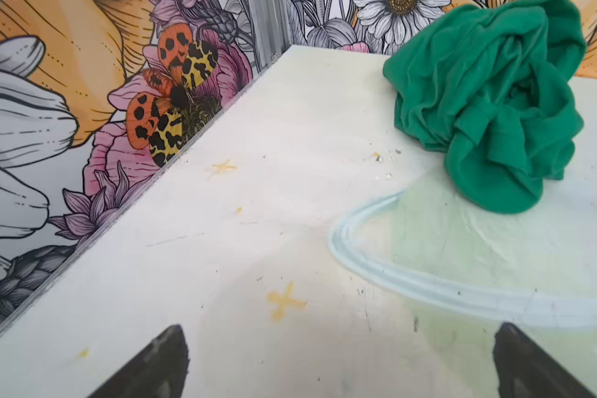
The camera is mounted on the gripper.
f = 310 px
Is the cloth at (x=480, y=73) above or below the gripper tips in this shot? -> above
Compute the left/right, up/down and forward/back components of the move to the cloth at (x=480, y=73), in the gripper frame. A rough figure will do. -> 0.10 m to the right, 0.05 m up, 0.15 m forward
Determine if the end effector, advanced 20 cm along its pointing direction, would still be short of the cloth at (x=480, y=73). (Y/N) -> N
